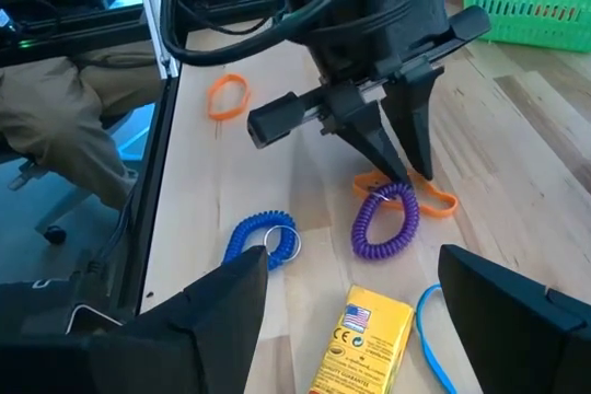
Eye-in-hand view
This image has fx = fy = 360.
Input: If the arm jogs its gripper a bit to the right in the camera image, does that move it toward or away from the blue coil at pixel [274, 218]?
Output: Away from
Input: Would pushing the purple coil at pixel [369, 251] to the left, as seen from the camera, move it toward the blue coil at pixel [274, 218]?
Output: Yes
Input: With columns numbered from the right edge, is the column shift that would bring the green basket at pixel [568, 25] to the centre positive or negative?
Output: Positive
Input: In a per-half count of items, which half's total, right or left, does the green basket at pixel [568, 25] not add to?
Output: Left
